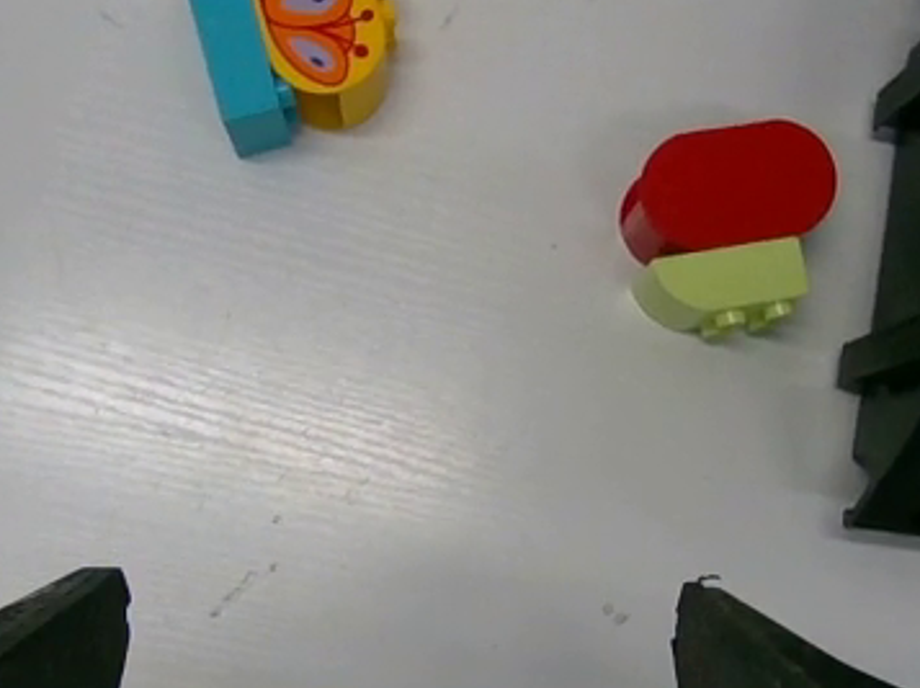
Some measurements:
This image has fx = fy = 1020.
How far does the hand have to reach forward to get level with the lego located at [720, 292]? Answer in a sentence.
Counting only the direction the gripper points, the lego located at [720, 292] is ahead of the jaw tips by 16 cm.
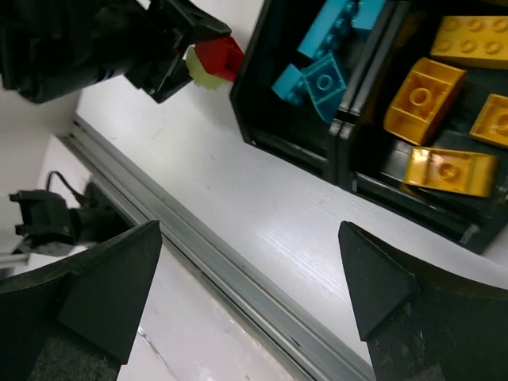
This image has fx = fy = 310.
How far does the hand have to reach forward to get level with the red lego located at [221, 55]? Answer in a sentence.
Counting only the direction the gripper points, the red lego located at [221, 55] is ahead of the jaw tips by 25 cm.
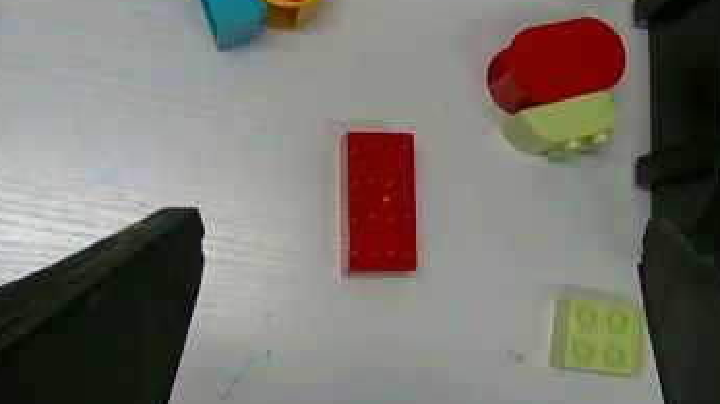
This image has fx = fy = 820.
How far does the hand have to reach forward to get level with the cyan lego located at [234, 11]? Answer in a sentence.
Counting only the direction the gripper points, the cyan lego located at [234, 11] is ahead of the jaw tips by 18 cm.
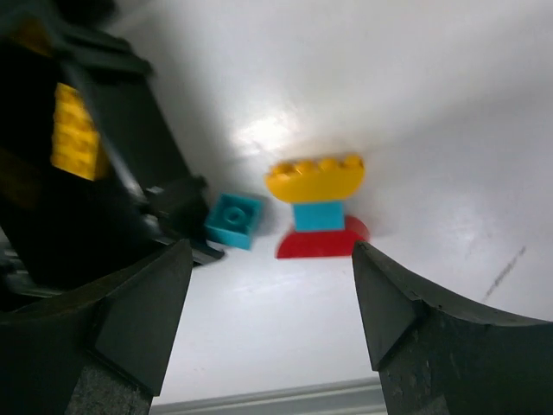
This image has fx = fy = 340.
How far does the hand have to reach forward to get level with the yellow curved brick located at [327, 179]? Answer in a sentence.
Counting only the direction the gripper points, the yellow curved brick located at [327, 179] is ahead of the jaw tips by 7 cm.
